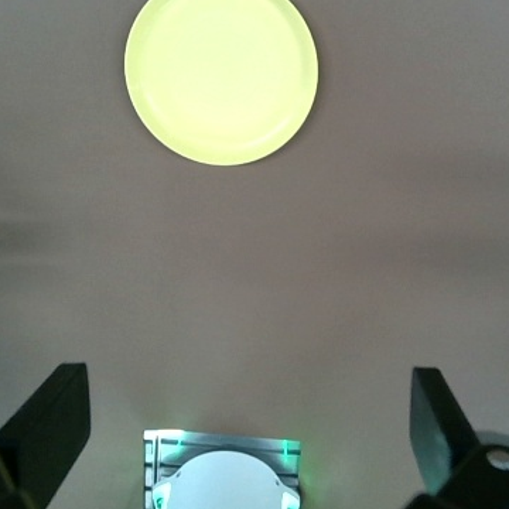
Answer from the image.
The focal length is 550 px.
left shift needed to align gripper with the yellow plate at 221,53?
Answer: yes
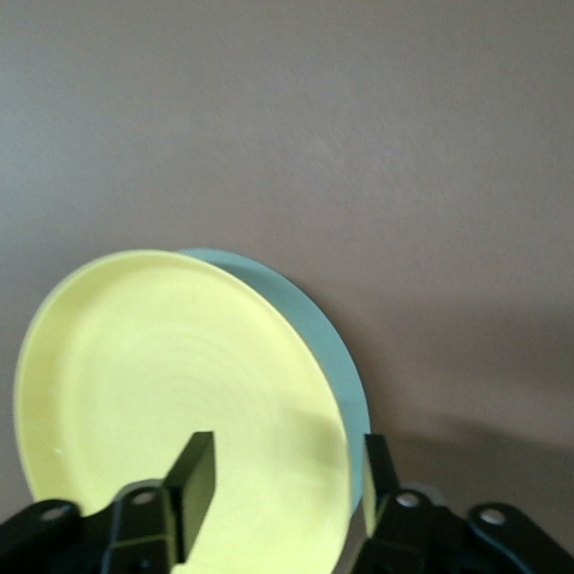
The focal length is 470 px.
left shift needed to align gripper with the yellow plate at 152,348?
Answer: yes
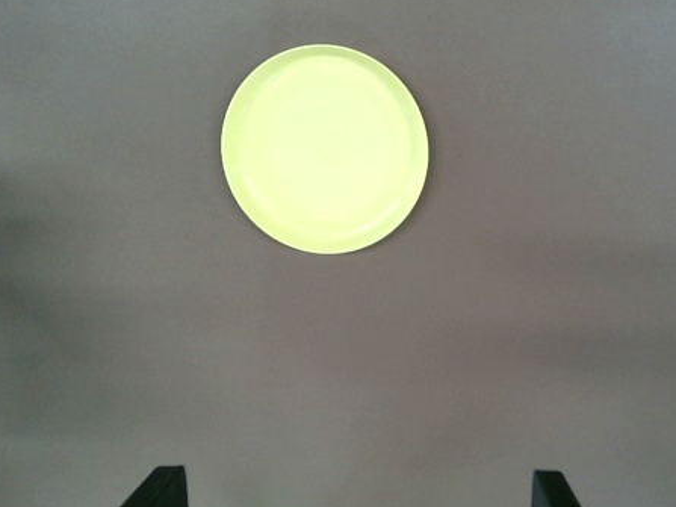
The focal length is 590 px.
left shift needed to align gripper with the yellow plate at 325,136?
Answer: yes
